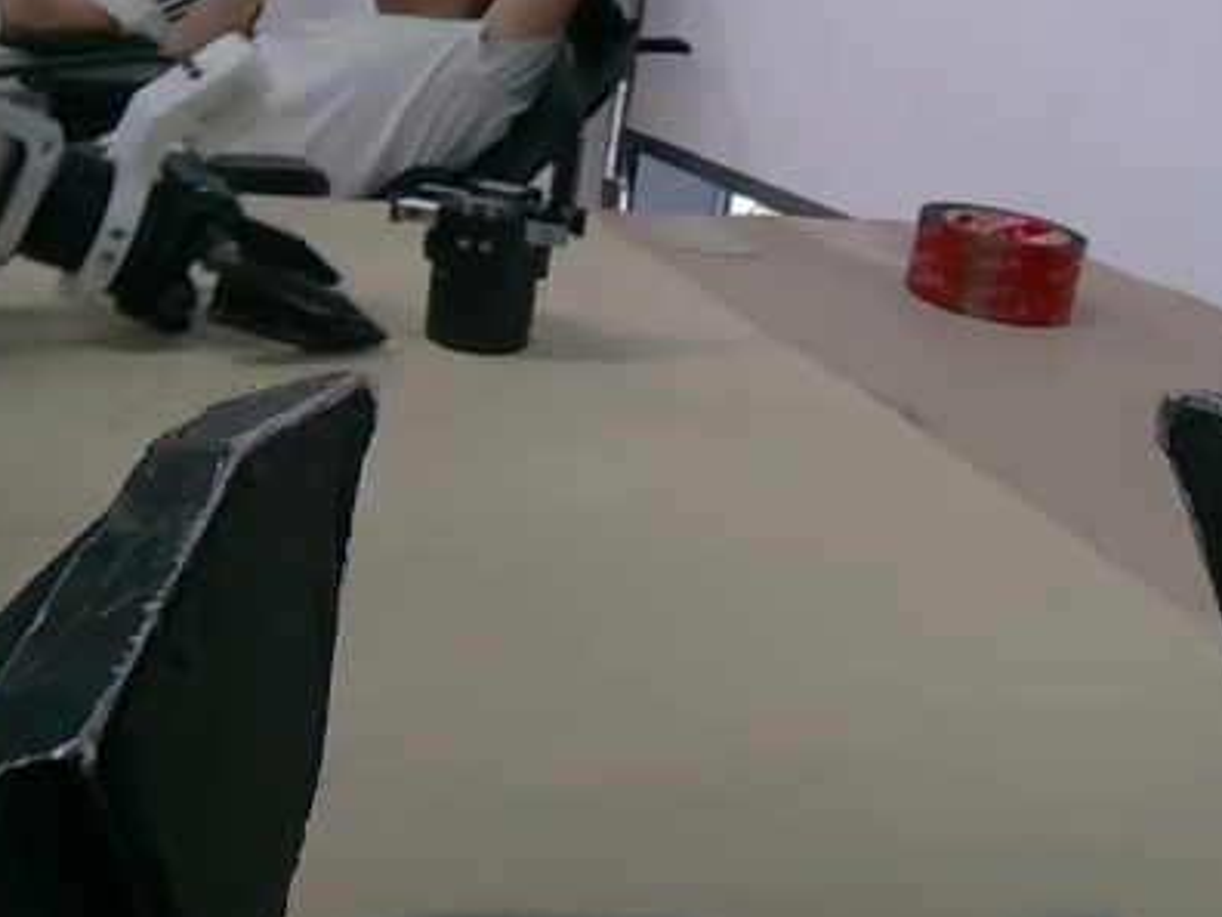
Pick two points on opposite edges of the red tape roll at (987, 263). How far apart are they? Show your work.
True size ≈ 9.8 cm
Opposite edges: (915, 247), (1075, 283)
Apparent size = √((1075 - 915)² + (283 - 247)²) = 164 px
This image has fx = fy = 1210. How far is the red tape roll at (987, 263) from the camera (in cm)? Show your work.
Depth = focal length × true size / apparent size = 1210 × 9.8 / 164 = 72.3 cm
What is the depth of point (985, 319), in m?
0.723
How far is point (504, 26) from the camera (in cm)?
146.9
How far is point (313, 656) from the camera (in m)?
0.086
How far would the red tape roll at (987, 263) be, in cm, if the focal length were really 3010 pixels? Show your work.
Depth = focal length × true size / apparent size = 3010 × 9.8 / 164 = 179.9 cm
